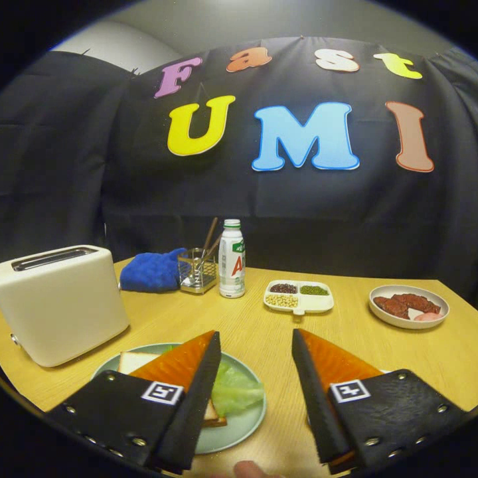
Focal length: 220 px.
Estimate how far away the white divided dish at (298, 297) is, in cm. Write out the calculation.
True size ≈ 16.2 cm
Opposite edges: (263, 296), (333, 299)
Apparent size = √((333 − 263)² + (299 − 296)²) = 70 px
Distance = focal length × true size ÷ apparent size = 220 × 16.2 ÷ 70 = 50.9 cm
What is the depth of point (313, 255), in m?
0.687
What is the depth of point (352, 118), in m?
0.545
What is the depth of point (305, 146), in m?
0.623
